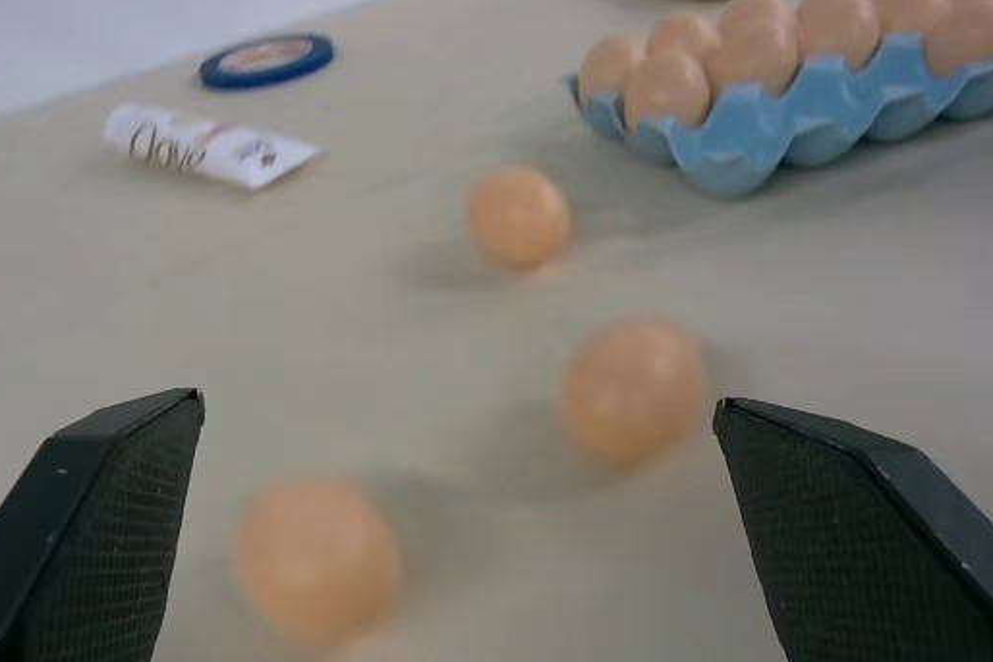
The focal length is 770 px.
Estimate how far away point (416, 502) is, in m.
0.220
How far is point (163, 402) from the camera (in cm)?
9.3
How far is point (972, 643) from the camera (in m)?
0.059
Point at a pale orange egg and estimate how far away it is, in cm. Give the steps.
Pixel: (516, 209)
Endpoints: (480, 179), (557, 256)
Size in the image = √((557 - 480)² + (256 - 179)²) = 109 px
Physical size ≈ 4.4 cm
Depth = focal length × physical size / size in the image = 770 × 4.4 / 109 = 31.1 cm
